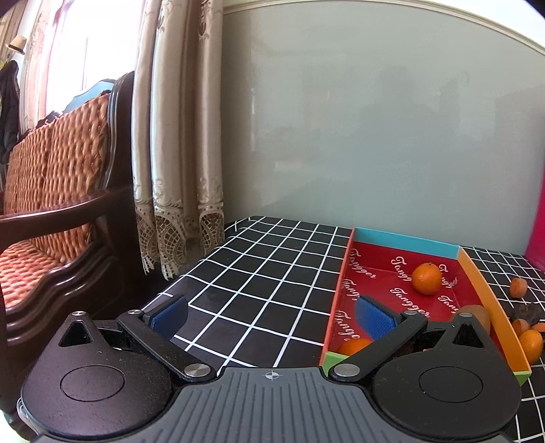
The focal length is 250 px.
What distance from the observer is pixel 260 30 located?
18.18 inches

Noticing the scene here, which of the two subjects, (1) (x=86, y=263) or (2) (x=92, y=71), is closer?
(1) (x=86, y=263)

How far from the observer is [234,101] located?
0.547 metres

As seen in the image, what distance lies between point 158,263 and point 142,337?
21.05 inches

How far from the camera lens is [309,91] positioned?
19.09 inches

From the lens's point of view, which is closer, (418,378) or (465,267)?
(418,378)

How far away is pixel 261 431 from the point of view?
0.040m

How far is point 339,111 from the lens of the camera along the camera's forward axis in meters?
0.479

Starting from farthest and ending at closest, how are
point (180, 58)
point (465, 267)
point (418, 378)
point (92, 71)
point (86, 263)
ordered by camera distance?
point (92, 71)
point (86, 263)
point (180, 58)
point (465, 267)
point (418, 378)

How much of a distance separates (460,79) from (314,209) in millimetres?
466

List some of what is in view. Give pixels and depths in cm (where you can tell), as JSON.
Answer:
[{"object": "tangerine", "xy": [426, 279], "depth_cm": 27.2}, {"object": "checked tablecloth", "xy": [258, 272], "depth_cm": 33.8}, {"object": "brownish fruit", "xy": [476, 314]}, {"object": "box", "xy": [474, 272], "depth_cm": 23.3}]

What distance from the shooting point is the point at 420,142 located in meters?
0.438

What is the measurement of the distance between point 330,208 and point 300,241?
15.6 centimetres

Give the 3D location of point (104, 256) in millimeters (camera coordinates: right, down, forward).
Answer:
(-438, 56, 558)

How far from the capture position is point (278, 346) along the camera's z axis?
0.215 meters

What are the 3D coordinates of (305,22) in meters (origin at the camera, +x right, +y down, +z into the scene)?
(0.075, -0.484, 0.424)

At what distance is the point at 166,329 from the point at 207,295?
18.7cm

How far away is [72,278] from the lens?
0.464 metres
